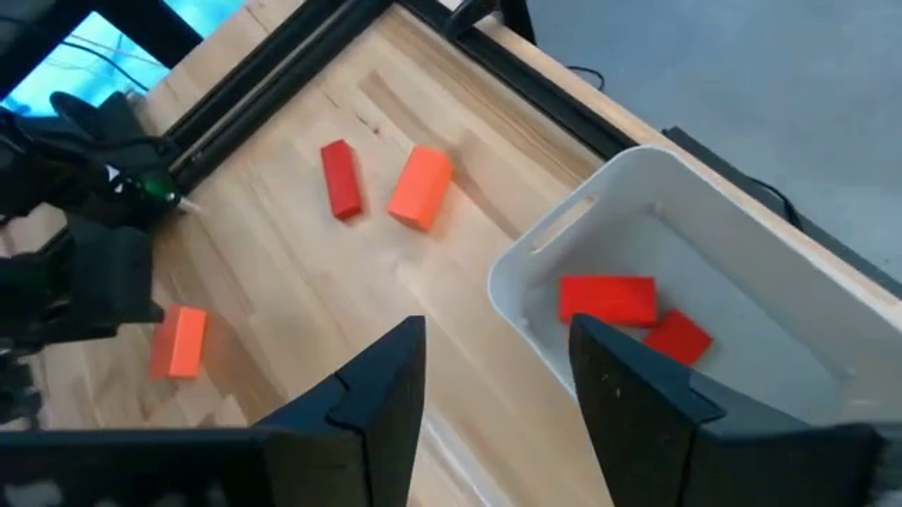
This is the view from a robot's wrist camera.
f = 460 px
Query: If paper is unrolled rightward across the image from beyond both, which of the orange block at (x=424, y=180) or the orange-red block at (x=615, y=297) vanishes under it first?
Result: The orange block
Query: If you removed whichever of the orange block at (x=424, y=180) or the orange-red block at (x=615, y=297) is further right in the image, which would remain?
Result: The orange block
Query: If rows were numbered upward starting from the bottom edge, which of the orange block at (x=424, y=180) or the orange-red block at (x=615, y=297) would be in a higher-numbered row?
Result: The orange block
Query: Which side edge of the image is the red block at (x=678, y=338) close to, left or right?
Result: Right
